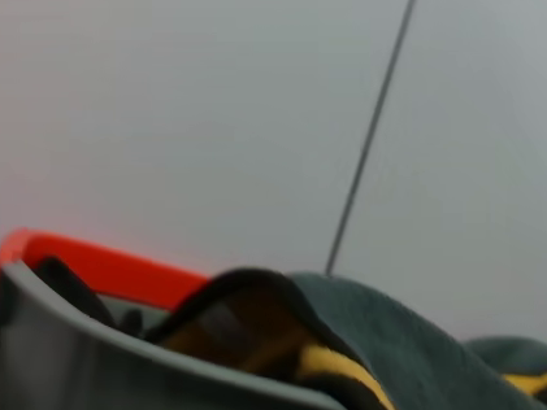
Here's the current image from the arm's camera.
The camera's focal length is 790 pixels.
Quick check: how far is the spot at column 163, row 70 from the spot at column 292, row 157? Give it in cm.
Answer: 9.1 cm
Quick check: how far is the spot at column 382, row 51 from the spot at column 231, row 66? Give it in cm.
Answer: 9.8 cm
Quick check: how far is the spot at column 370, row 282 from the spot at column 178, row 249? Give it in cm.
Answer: 12.3 cm
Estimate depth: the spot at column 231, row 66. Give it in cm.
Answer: 45.2 cm
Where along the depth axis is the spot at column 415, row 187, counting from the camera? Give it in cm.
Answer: 49.9 cm
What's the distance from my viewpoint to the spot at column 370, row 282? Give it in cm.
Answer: 49.1 cm
